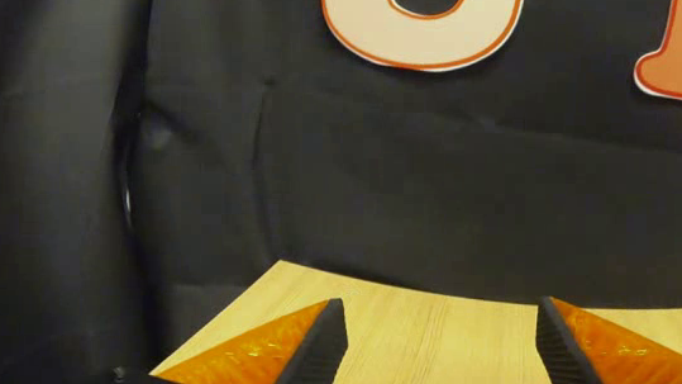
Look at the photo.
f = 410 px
What depth does the camera see the table near [419, 339] at?
Answer:
approx. 51.2 centimetres
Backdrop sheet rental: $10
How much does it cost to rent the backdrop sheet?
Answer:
Renting the backdrop sheet costs $10.
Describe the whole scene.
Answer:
A light wood-look surface sits at the bottom of the view, with an orange and black gripper finger on either side. Behind it hangs a creased black sheet, and parts of a cream cut-out and an orange cut-out, both with orange-red outlines, show along the top.
Taking the spot at pixel [410, 345] as the reference, how far behind it is the spot at pixel [215, 148] in depth?
Answer:
approx. 11.0 centimetres
Which is further off, the spot at pixel [287, 274] or the spot at pixel [151, 64]?
Answer:
the spot at pixel [287, 274]
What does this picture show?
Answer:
It shows a gripper's two orange and black fingers above a pale wood-look surface, with a black sheet behind it and parts of cut-out characters at the top.
Along the viewing direction, how far away is the spot at pixel [246, 298]?
Answer:
approx. 60.5 centimetres
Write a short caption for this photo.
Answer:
Two orange gripper fingers over a light wooden surface in front of a black backdrop.
